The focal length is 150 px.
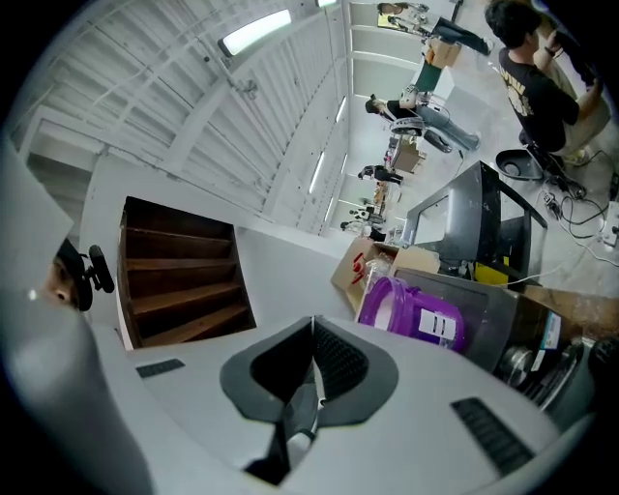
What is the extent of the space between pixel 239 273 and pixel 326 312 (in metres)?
1.116

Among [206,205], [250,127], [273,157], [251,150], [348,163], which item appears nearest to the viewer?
[206,205]

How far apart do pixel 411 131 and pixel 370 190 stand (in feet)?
12.458

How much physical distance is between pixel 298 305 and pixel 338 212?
13.930 ft

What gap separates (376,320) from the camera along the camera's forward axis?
0.307m

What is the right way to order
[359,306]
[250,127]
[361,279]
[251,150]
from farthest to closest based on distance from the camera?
[251,150]
[250,127]
[359,306]
[361,279]

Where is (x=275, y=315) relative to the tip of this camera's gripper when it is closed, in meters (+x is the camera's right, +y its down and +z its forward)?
(-0.439, 0.772, 1.501)

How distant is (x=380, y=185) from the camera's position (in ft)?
16.517

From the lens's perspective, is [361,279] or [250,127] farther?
[250,127]

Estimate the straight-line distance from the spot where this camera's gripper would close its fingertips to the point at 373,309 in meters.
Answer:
0.281

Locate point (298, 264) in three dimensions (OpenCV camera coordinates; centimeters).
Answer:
(-16.7, 21.3, 166.5)

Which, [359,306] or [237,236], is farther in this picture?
[237,236]

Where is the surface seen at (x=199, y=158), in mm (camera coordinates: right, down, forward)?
(-1102, -857, 1089)

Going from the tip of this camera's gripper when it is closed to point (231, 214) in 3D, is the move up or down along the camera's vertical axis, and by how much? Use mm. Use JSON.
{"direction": "up", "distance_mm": 410}

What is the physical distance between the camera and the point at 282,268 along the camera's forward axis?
1.682 m

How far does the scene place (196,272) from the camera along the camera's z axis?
1.112m

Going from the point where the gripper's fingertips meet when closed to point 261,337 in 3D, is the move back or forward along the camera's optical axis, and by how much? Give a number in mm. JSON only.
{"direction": "back", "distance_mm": 34}

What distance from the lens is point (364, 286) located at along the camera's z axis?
0.930m

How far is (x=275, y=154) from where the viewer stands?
2.174 m

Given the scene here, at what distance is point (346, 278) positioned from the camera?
4.669 ft

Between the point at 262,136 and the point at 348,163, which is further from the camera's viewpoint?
the point at 348,163

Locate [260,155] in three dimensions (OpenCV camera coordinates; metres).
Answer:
(-0.767, -1.333, 1.883)

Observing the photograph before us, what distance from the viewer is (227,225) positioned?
5.529ft

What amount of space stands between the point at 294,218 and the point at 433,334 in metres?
3.748

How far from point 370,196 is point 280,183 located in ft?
12.446

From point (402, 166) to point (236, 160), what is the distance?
164.85 inches

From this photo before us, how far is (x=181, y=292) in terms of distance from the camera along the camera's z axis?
0.948m
